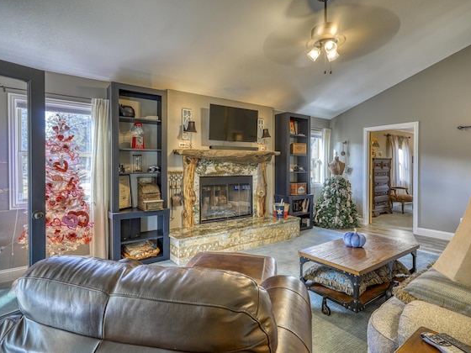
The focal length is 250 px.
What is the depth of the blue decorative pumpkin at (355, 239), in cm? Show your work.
Endpoints: (342, 239), (366, 239)
True size ≈ 23.7 cm
Apparent size = 366 − 342 = 24 px
Depth = focal length × true size ÷ apparent size = 250 × 23.7 ÷ 24 = 246.9 cm
